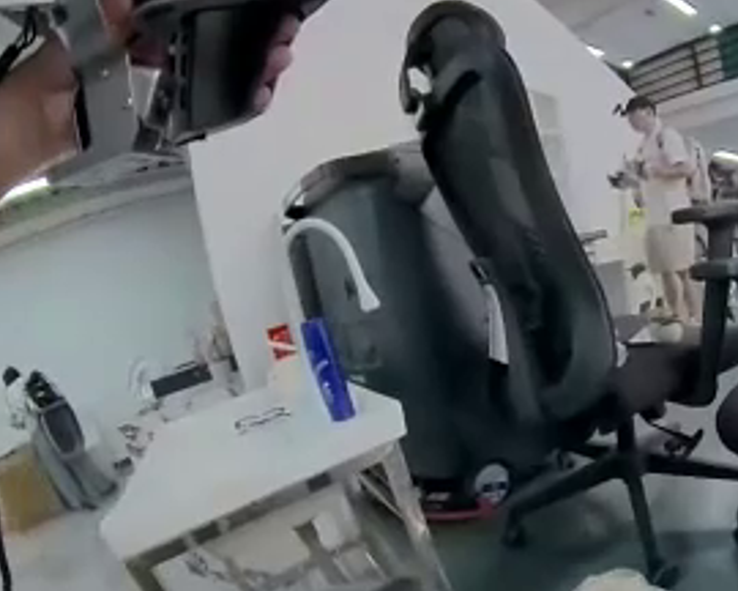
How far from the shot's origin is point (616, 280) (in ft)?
7.964

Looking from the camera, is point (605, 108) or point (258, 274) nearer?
point (258, 274)

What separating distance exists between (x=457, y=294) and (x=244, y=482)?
71.2 centimetres

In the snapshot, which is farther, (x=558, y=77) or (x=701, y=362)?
(x=558, y=77)

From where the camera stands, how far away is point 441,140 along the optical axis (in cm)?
82.4

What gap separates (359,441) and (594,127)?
3.354 m

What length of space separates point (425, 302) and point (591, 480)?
0.636 metres

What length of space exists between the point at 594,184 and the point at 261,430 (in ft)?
9.742

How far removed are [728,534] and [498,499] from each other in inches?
25.75

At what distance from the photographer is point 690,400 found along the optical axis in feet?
1.879

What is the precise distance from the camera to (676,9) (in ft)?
14.584

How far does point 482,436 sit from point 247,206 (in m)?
1.043

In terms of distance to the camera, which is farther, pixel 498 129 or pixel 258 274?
pixel 258 274

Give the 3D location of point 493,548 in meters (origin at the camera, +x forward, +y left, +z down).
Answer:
(0.904, -0.269, 0.642)

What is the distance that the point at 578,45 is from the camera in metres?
3.160

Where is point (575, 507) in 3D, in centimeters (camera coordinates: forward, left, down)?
(92.8, -52.3, 58.0)

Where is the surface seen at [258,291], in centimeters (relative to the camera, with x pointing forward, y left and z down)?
(146.3, 35.8, -1.7)

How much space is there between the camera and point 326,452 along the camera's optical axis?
2.169 feet

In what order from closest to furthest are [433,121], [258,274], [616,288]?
[433,121] → [258,274] → [616,288]

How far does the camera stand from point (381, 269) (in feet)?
3.659

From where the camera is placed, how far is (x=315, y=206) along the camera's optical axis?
1.349 meters

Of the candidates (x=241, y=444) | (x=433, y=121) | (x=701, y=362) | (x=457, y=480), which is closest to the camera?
(x=701, y=362)

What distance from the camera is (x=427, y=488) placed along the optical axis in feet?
3.736
